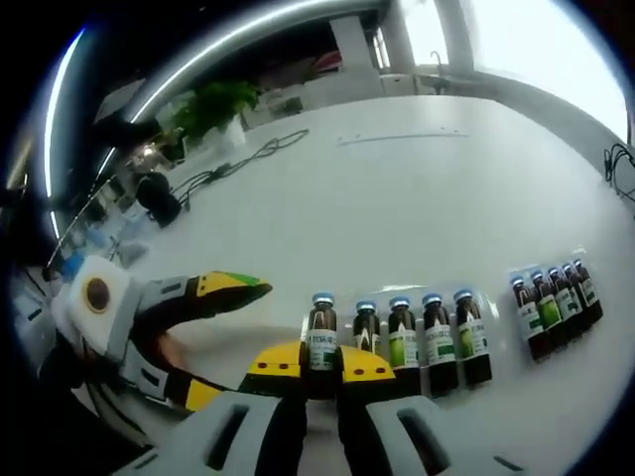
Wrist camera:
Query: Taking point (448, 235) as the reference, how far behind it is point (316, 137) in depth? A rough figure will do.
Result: Point (316, 137) sits 0.31 metres further back.
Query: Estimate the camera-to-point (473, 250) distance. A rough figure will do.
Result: Point (473, 250) sits about 0.16 metres away.
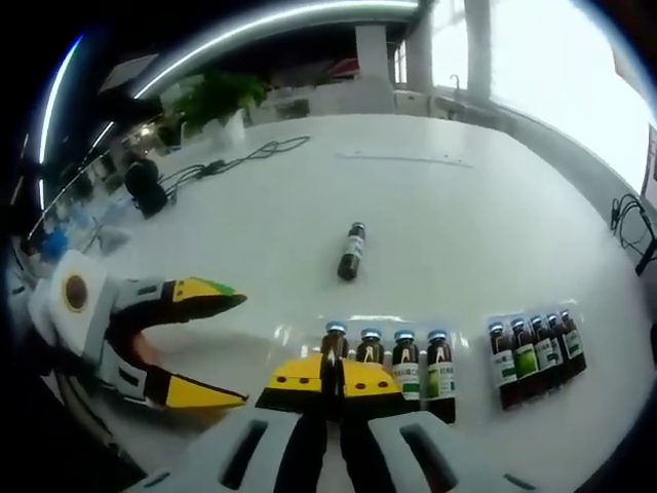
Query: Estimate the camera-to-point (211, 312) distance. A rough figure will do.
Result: Point (211, 312) sits about 0.13 metres away.
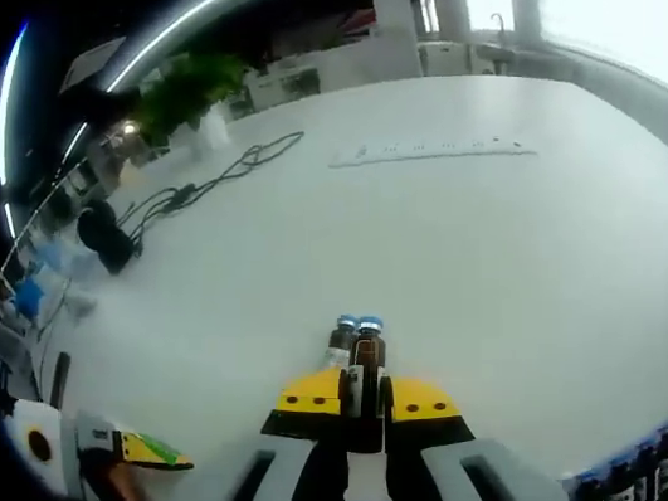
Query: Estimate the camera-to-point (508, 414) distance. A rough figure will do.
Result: Point (508, 414) sits about 0.10 metres away.
